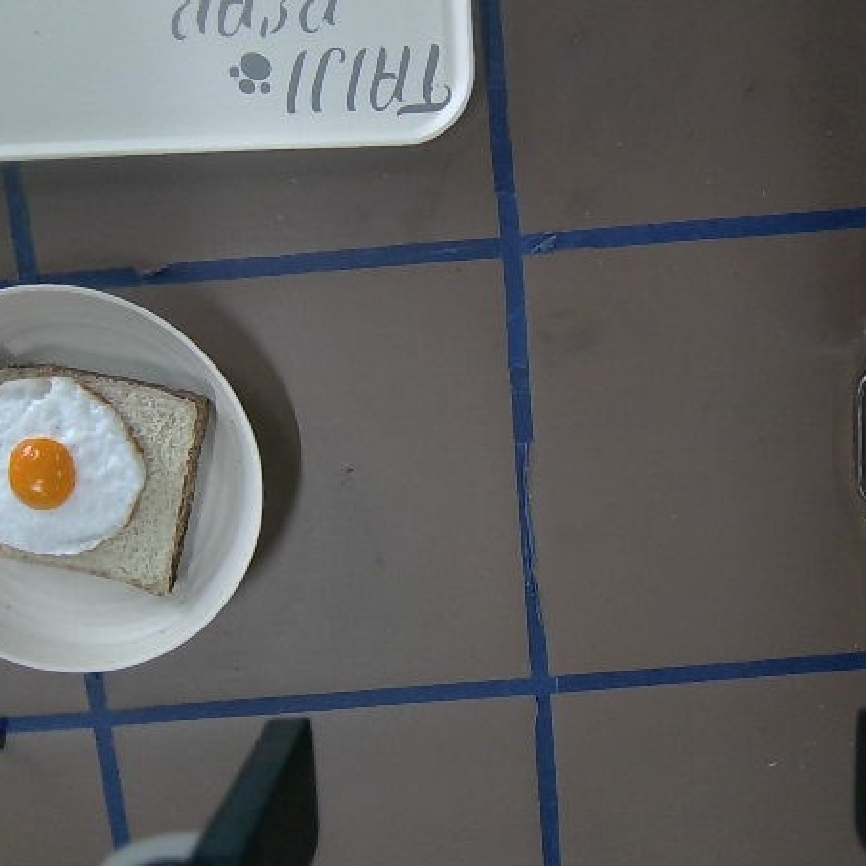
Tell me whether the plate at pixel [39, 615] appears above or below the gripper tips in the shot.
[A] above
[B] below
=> [A]
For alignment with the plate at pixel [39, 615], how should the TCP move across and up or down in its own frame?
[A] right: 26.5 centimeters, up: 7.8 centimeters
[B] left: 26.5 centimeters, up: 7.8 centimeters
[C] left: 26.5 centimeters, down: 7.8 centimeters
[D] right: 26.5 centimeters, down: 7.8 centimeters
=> [C]
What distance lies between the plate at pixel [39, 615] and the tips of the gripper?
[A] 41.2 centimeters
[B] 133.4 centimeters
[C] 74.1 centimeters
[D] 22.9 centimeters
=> [A]
